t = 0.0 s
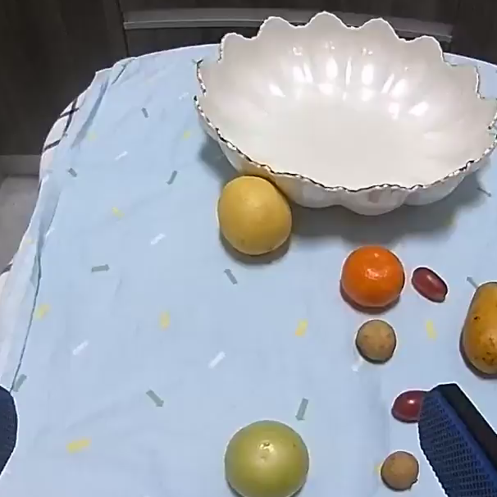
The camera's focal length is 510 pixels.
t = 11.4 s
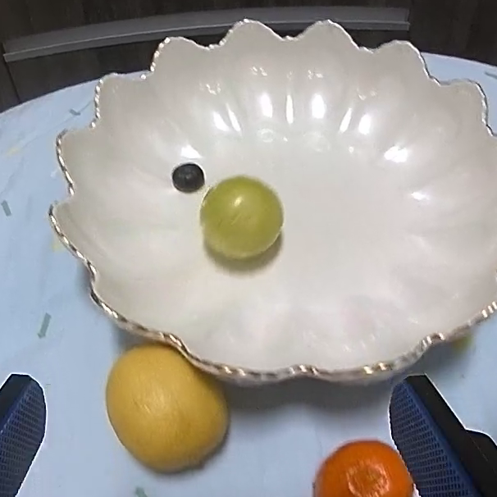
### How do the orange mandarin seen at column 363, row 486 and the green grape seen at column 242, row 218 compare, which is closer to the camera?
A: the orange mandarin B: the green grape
A: the orange mandarin

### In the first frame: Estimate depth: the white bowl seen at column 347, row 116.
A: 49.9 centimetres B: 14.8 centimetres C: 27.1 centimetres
A: 49.9 centimetres

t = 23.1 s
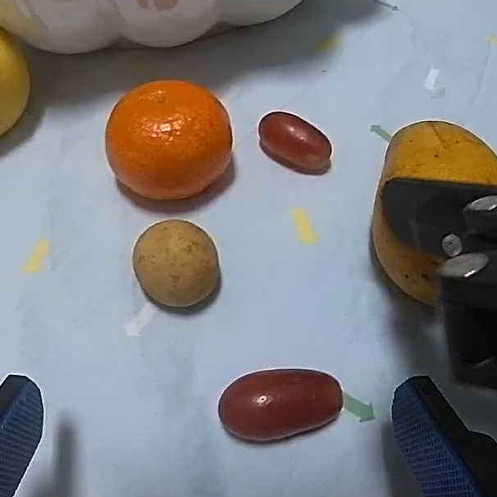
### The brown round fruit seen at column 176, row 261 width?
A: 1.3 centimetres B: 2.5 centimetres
B: 2.5 centimetres

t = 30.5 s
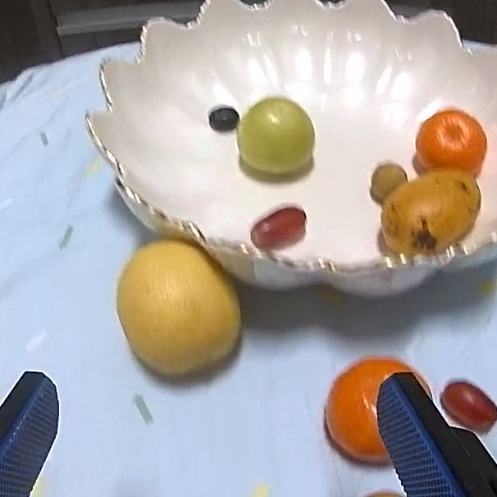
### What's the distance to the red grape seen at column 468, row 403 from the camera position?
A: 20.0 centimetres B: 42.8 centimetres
A: 20.0 centimetres

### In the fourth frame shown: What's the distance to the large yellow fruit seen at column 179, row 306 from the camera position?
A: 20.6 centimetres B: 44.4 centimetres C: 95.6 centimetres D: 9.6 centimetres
A: 20.6 centimetres

